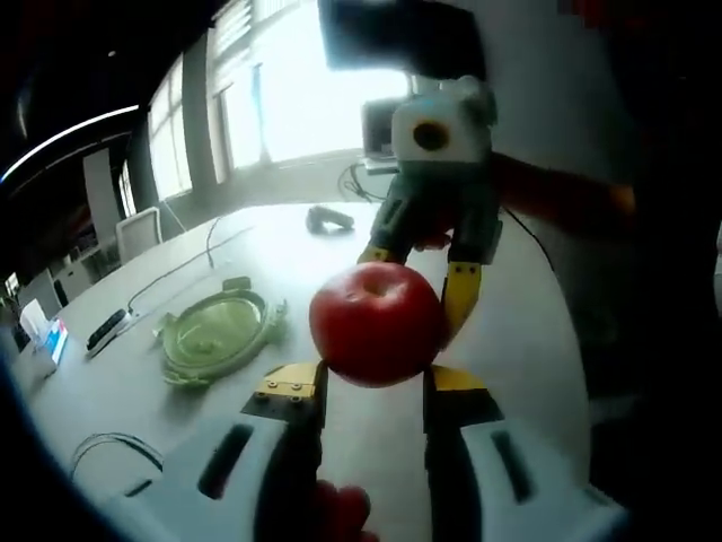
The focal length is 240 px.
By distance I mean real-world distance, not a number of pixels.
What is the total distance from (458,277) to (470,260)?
0.59 inches

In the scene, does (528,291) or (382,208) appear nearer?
(382,208)

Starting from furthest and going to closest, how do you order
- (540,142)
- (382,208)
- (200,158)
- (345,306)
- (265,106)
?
(200,158) → (265,106) → (540,142) → (382,208) → (345,306)

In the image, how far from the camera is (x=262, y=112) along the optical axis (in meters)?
1.360

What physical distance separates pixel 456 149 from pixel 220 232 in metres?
0.753

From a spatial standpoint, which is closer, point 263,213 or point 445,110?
point 445,110

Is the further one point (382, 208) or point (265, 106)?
point (265, 106)

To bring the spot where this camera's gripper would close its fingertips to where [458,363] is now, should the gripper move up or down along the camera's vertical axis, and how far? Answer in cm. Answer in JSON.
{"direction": "down", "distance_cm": 3.6}

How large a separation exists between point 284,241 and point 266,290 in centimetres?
20.5

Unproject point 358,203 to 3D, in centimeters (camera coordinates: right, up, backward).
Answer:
(-3.1, 18.6, -75.9)

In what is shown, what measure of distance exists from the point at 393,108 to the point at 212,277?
2.538 feet

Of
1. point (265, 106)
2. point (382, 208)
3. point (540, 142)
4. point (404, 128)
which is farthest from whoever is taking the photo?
point (265, 106)

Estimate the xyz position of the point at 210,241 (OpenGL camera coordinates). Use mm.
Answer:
(-465, 60, -596)

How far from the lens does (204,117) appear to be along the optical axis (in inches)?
59.37

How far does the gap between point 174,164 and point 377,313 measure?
140.34 inches

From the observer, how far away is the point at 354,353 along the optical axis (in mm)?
93

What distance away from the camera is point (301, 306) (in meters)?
0.283

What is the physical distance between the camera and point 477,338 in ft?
0.667

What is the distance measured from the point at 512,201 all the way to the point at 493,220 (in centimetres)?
7.5

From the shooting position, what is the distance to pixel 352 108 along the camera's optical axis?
3.719ft

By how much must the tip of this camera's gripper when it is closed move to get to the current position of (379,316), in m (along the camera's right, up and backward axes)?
(0.007, 0.028, 0.028)

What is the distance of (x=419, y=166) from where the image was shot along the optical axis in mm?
177

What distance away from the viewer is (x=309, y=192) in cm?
137.1

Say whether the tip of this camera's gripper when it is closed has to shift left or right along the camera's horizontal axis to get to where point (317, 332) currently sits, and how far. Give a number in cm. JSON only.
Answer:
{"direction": "left", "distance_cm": 2.0}

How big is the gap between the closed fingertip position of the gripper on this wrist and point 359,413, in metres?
0.067

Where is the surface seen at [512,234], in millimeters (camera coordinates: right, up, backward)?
(293, 55, -419)

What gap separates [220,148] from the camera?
5.518 feet
